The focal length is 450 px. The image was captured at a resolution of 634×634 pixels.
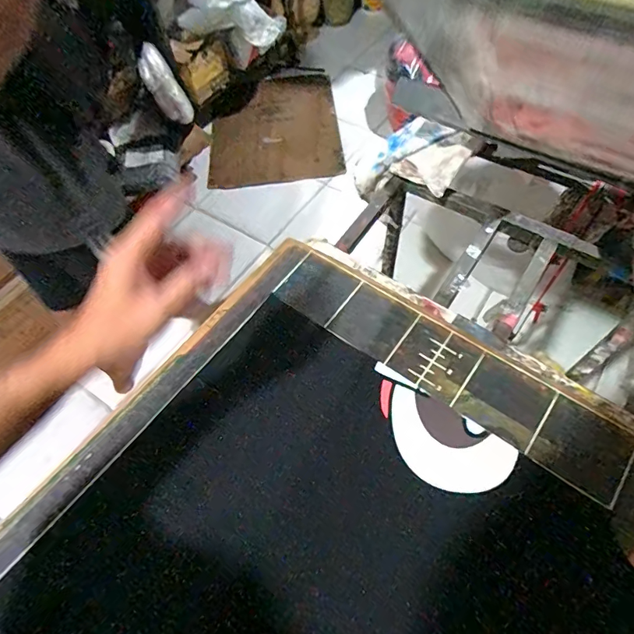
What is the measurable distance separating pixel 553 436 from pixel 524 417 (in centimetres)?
3.9

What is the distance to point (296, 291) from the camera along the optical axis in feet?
2.200

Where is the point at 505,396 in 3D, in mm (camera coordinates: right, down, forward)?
(242, 103, 575)

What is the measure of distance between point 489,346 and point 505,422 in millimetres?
107

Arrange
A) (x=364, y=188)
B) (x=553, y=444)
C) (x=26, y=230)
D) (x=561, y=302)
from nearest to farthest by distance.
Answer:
(x=553, y=444)
(x=364, y=188)
(x=26, y=230)
(x=561, y=302)

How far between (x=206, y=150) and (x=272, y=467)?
5.739ft

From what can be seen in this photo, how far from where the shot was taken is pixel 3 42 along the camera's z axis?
0.520 metres

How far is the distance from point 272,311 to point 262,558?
1.056 feet

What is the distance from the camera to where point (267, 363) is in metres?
0.623

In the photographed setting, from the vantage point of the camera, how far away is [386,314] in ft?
2.111

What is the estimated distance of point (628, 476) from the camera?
516 mm

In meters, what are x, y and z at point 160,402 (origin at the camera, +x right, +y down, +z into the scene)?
(-0.209, 0.114, 0.596)

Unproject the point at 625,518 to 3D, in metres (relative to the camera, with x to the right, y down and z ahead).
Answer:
(0.343, 0.224, 0.497)

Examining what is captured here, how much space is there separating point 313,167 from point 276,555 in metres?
1.756

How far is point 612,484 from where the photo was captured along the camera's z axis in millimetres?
515

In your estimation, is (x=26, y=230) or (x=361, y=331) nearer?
(x=361, y=331)

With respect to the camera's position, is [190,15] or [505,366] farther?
[190,15]

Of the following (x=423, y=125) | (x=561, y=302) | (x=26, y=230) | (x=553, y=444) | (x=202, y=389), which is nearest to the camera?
(x=553, y=444)

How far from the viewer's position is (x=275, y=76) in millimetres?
2406

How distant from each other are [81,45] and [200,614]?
71.45 inches

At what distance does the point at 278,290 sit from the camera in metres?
0.673

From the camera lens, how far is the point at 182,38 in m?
1.844

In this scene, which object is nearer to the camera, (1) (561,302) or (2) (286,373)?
(2) (286,373)
